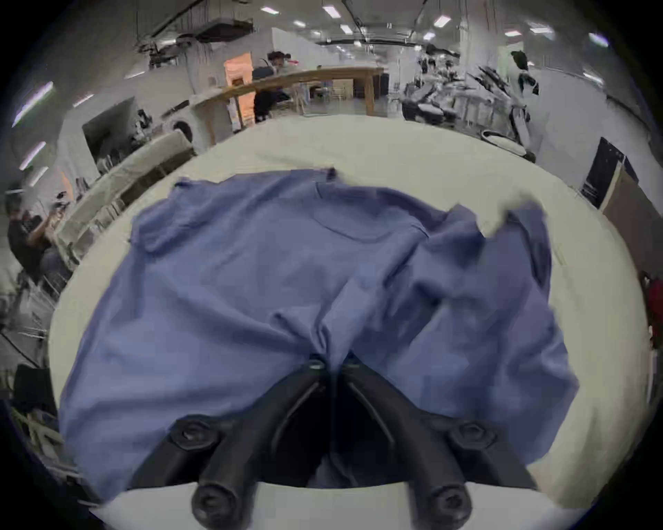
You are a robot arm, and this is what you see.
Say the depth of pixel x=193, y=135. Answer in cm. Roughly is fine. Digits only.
146
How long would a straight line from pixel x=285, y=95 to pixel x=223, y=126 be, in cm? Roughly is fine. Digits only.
89
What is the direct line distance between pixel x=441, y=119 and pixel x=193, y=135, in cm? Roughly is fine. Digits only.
351
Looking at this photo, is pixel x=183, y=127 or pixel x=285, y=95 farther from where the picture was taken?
pixel x=285, y=95
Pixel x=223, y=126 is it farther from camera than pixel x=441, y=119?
No
